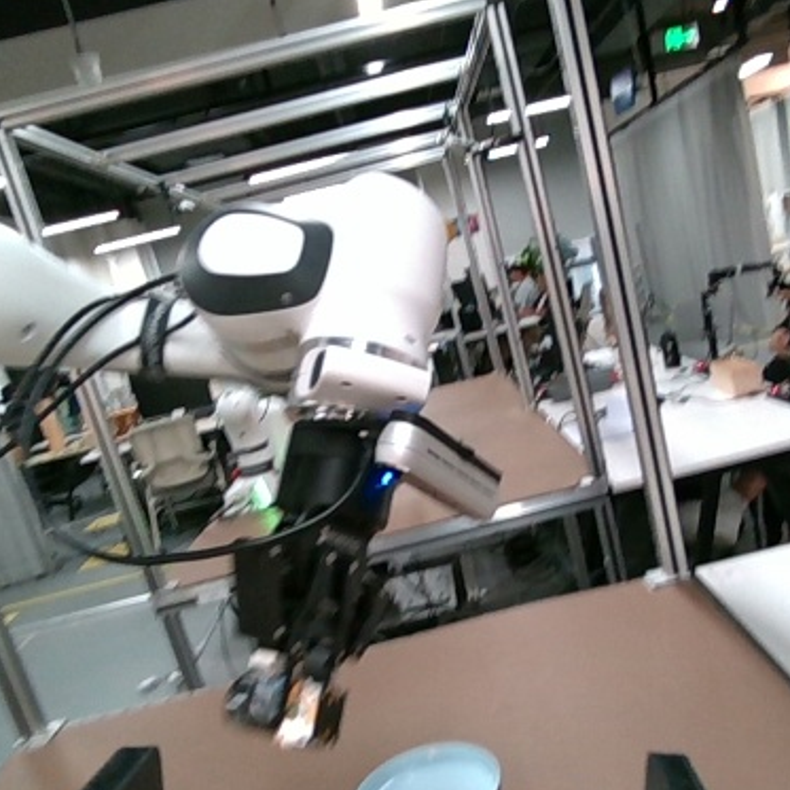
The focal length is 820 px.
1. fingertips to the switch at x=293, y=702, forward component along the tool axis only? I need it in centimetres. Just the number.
33.7
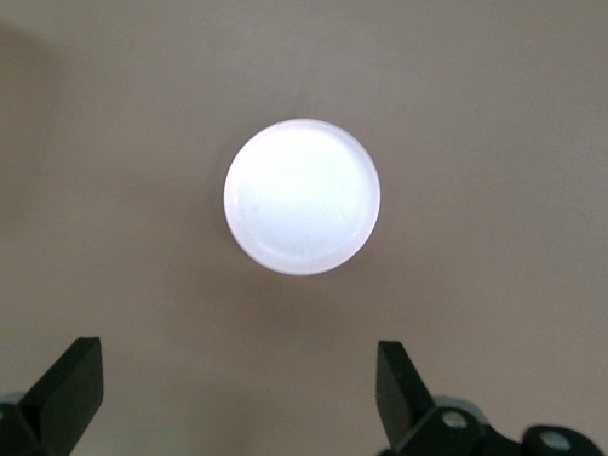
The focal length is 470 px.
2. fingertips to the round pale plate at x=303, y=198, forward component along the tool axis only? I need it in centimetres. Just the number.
41.3
